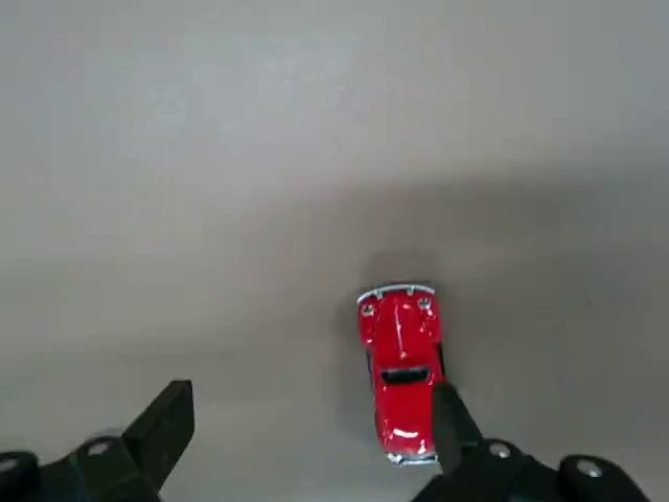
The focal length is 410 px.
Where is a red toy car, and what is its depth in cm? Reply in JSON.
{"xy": [398, 314], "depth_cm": 21.7}
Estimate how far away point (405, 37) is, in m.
0.202
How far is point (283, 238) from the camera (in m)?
0.238
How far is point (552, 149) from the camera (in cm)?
20.7
